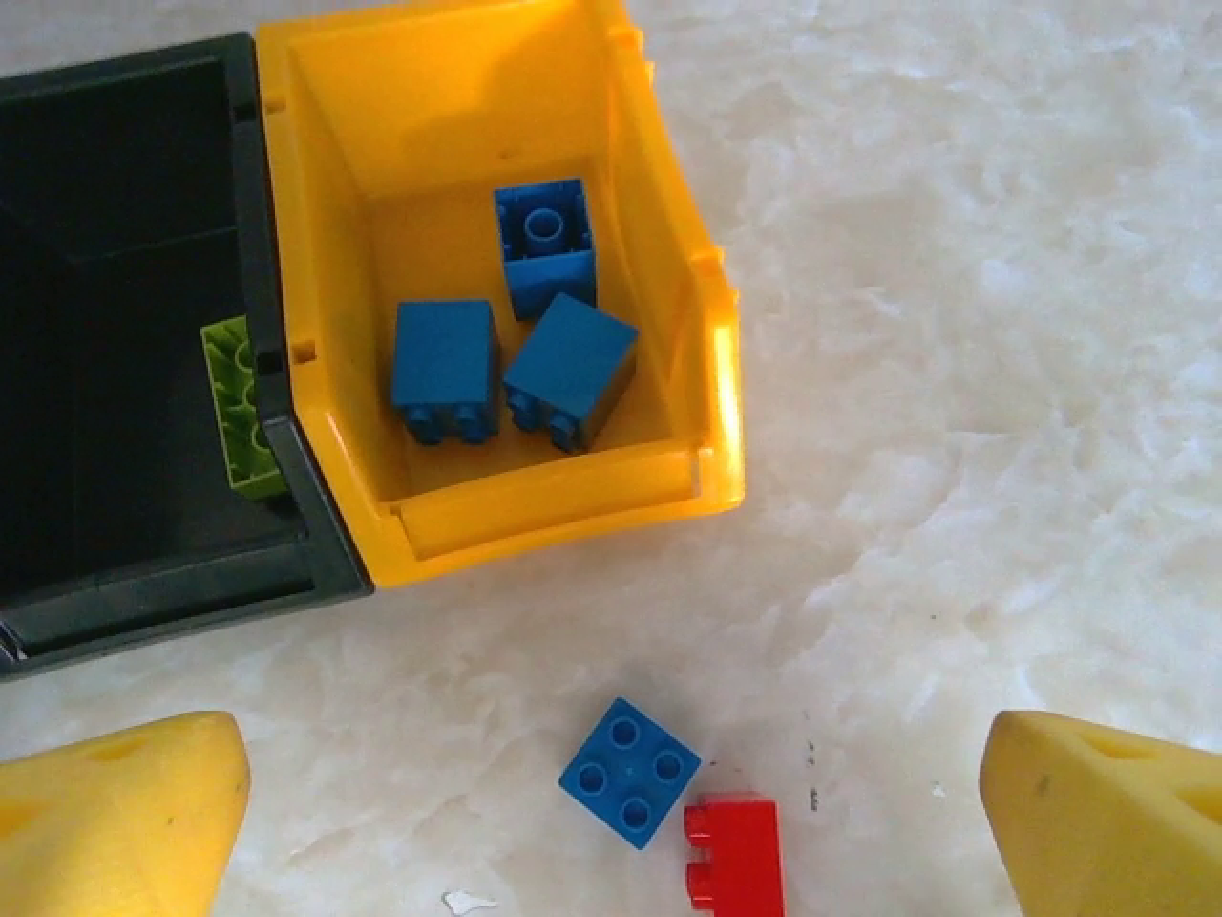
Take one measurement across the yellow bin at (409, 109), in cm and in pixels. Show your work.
Physical size ~ 12.2 cm
Endpoints: (284, 311), (715, 247)
Size in the image = sqrt((715 - 284)**2 + (311 - 247)**2) = 436 px
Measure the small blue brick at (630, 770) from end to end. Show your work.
Physical size ~ 3.1 cm
Endpoints: (597, 816), (662, 729)
Size in the image = sqrt((662 - 597)**2 + (816 - 729)**2) = 109 px
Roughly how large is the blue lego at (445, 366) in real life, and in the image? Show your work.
Physical size ~ 4.6 cm
Endpoints: (445, 302), (445, 436)
Size in the image = 436 - 302 = 134 px
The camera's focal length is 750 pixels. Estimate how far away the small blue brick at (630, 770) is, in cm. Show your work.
Distance = focal length * physical size / size in the image = 750 * 3.1 / 109 = 21.3 cm
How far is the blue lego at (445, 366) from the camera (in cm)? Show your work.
Distance = focal length * physical size / size in the image = 750 * 4.6 / 134 = 25.7 cm
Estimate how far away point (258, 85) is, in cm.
23.7
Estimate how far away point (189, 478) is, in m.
0.27
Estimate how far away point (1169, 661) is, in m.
0.25
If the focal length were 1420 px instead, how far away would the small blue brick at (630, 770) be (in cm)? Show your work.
Distance = focal length * physical size / size in the image = 1420 * 3.1 / 109 = 40.4 cm
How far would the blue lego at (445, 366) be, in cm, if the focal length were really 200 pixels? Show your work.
Distance = focal length * physical size / size in the image = 200 * 4.6 / 134 = 6.9 cm
